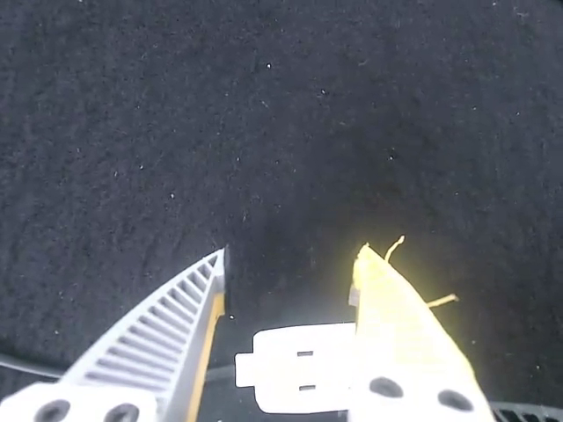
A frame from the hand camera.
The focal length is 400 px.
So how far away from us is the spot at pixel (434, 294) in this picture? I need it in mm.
Approximately 183 mm.
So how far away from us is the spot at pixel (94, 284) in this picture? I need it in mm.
Approximately 157 mm.
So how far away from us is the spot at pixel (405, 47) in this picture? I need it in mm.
Approximately 212 mm.
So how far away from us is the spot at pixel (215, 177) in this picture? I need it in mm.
Approximately 176 mm.
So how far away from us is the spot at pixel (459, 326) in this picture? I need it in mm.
Approximately 181 mm.
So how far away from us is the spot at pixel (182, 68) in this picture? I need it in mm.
Approximately 184 mm.
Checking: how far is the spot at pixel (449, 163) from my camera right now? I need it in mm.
It's about 201 mm away.
